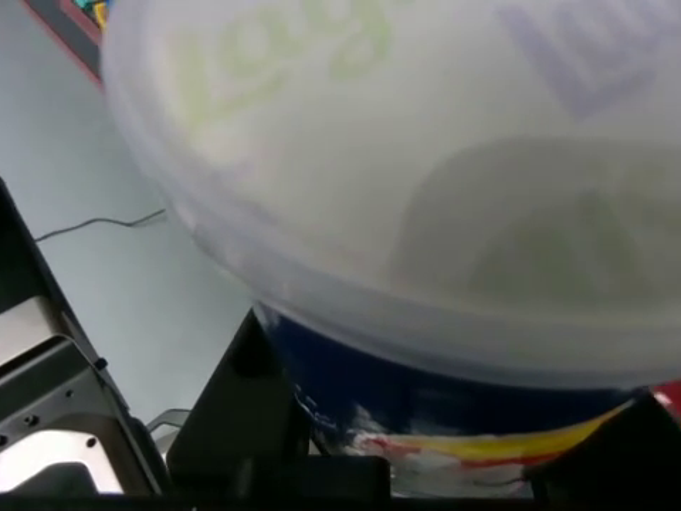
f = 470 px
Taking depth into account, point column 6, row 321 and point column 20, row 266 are 58 millimetres apart.
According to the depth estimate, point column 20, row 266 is 451 millimetres from the camera.
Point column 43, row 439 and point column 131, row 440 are 69 millimetres apart.
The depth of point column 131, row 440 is 390 millimetres.
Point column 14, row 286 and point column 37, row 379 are 94 millimetres apart.
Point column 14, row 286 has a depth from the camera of 440 millimetres.
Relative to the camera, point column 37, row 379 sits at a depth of 405 millimetres.
